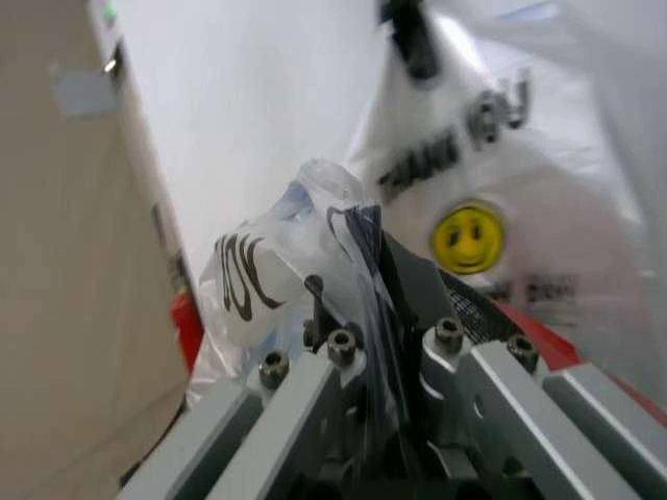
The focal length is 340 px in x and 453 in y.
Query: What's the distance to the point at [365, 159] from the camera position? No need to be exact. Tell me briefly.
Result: The camera depth at the point at [365, 159] is 0.4 m.
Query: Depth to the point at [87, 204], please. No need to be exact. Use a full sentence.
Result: From the lens, the point at [87, 204] is about 1.9 m away.
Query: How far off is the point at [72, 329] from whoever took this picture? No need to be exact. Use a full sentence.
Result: Looking through the camera, the point at [72, 329] is about 1.7 m away.
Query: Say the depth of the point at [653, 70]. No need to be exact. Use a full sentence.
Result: Seen from the camera, the point at [653, 70] lies at a depth of 0.3 m.
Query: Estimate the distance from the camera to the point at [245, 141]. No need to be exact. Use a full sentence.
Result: From the viewpoint of this photo, the point at [245, 141] is 0.7 m away.
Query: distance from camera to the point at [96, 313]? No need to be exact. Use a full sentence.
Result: From where the picture was taken, the point at [96, 313] is about 1.8 m away.
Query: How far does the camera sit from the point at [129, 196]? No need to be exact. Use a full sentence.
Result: In camera coordinates, the point at [129, 196] has a depth of 2.0 m.
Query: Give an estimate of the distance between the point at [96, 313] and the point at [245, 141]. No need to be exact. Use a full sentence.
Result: The real-world distance between the point at [96, 313] and the point at [245, 141] is approximately 1.6 m.
